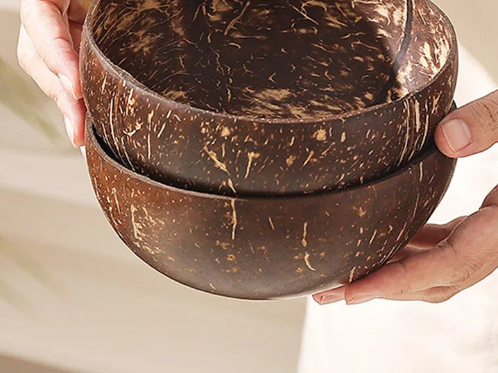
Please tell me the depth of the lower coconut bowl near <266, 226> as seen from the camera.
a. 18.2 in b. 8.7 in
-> a. 18.2 in
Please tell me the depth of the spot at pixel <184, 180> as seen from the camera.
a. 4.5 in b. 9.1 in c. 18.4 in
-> c. 18.4 in
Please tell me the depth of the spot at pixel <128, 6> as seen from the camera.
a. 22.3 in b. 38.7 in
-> a. 22.3 in
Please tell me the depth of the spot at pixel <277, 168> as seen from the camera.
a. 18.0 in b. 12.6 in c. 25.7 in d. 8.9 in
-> a. 18.0 in
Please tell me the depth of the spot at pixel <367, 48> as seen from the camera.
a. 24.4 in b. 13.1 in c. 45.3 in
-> a. 24.4 in
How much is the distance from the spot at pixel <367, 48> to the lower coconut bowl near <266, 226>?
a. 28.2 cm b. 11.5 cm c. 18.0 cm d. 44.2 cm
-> c. 18.0 cm
